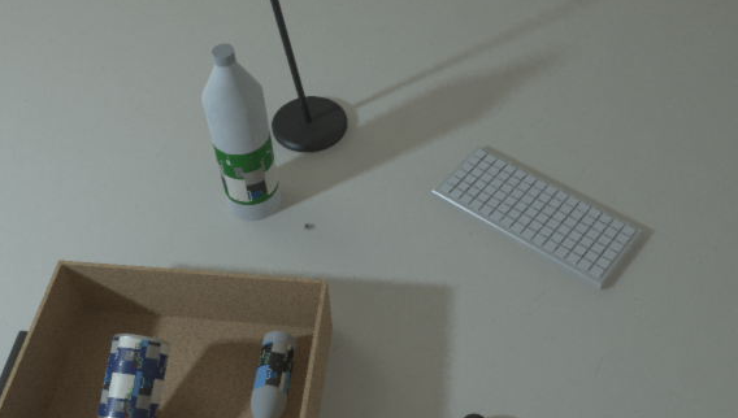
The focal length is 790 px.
Query: For my depth test, please say which of the bottle near 272,383 and point 159,73 is the farther object. Reply in plain English.
Result: I think point 159,73.
Query: Q: distance between the bottle near 272,383 and point 676,386? Measure in meters. Reply in plain English.
Result: roughly 0.537 m
Query: Less than 0.7 m from the camera: is that where the can near 134,381 is?
Result: no
